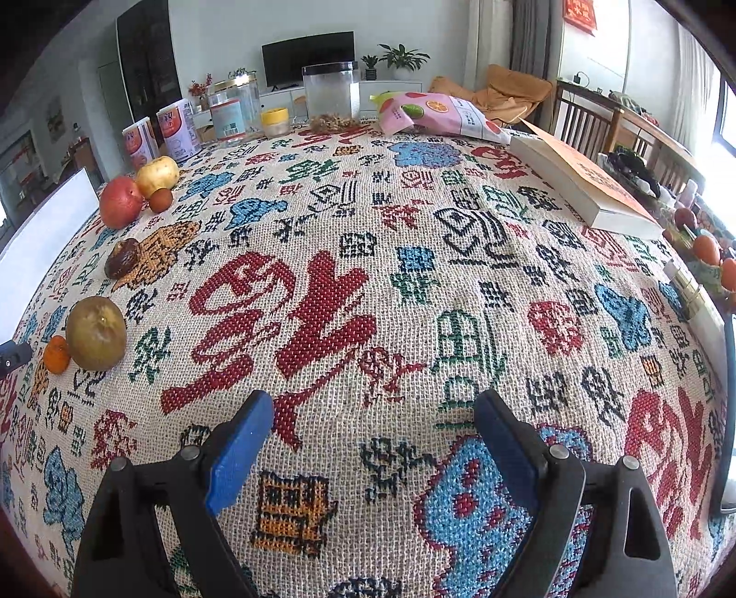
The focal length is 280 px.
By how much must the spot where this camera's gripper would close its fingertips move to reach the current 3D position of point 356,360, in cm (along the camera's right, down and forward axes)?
(-0.8, -1.6, 0.1)

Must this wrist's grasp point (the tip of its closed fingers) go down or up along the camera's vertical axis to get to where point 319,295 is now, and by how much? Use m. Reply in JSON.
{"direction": "up", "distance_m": 0.049}

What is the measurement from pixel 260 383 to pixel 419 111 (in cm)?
37.4

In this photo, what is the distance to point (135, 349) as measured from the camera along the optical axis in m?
0.14

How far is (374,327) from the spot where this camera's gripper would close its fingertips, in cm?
3.3

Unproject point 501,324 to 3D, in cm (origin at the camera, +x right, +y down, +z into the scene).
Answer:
(6.8, 0.4, 13.8)

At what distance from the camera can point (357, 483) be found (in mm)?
96

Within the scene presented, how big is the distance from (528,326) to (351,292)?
0.10 m

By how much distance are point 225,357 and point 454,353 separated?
115mm

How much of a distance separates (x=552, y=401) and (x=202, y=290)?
0.21m

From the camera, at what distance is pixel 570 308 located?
0.478ft

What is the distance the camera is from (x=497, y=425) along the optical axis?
8.6 cm

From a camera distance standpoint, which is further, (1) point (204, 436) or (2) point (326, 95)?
(2) point (326, 95)

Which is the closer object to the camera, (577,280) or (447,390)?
(447,390)

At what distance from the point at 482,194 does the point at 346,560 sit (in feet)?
0.87

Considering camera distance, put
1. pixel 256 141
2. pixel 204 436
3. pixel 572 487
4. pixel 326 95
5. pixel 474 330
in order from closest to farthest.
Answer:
pixel 572 487
pixel 204 436
pixel 474 330
pixel 326 95
pixel 256 141

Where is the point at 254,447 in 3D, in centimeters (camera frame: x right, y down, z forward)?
(-4.2, 4.7, 8.8)

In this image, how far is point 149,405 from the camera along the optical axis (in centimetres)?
11.5

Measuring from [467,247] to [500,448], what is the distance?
0.435 feet

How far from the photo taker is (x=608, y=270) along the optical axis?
166mm

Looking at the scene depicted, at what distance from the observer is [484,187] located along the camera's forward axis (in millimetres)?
227

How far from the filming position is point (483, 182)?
0.772 feet

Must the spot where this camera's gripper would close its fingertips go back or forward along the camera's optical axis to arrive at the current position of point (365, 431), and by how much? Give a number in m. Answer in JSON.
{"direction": "back", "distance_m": 0.020}

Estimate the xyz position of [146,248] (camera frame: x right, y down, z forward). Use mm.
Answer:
(-219, -66, 204)

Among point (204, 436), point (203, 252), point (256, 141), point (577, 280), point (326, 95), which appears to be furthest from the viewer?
point (256, 141)

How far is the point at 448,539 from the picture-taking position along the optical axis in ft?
0.26

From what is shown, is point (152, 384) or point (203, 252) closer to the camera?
point (152, 384)
